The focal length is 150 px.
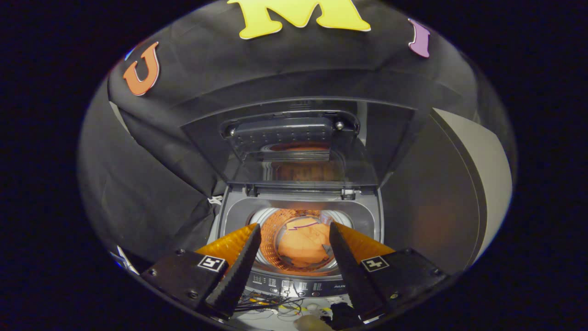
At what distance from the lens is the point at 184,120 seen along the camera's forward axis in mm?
463

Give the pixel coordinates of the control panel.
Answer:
(298, 287)

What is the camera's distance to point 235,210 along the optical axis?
30.0 cm

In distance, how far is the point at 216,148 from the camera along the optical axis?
21.9 cm

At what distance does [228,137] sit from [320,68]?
36.6 cm

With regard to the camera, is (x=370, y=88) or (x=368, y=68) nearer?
(x=368, y=68)

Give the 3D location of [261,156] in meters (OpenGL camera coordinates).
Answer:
(-0.057, 0.017, -0.224)

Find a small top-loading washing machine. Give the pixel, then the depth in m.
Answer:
[367,216], 0.246 m

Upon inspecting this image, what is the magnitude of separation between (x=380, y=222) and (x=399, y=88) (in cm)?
52.6

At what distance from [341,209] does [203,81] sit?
0.595 m

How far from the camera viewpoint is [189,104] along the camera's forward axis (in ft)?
1.317

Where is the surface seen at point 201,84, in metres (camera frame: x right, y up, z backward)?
(-0.329, 0.323, -0.341)

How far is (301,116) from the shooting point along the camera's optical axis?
0.165 metres

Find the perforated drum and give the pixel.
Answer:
[271, 239]

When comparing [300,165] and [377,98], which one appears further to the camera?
[377,98]

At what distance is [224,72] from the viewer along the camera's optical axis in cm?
32.4

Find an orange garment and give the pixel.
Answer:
[303, 243]

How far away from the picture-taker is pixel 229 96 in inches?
16.33

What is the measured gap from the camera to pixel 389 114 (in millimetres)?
142

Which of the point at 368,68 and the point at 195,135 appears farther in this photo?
the point at 368,68

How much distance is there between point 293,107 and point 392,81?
18.67 inches

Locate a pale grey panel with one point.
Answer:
[482, 175]
